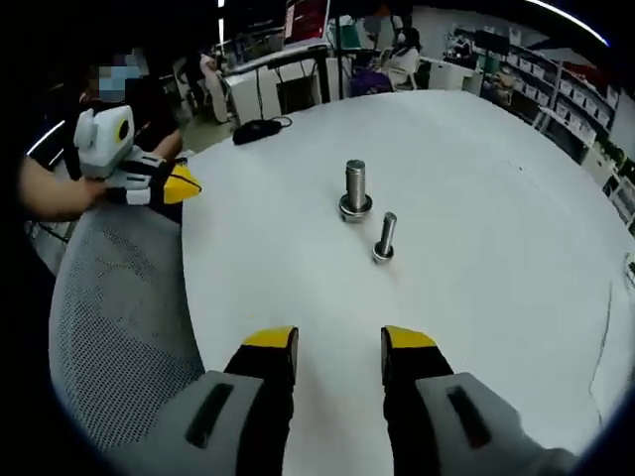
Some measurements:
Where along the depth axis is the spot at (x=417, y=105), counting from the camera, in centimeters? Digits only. 46.9
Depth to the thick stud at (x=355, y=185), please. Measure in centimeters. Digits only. 19.6
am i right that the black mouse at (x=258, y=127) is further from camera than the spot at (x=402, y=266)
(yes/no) yes
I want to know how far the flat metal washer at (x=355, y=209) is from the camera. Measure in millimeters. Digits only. 218
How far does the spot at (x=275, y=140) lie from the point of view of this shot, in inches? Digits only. 15.2
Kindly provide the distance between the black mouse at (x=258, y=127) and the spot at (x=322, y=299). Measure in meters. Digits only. 0.392
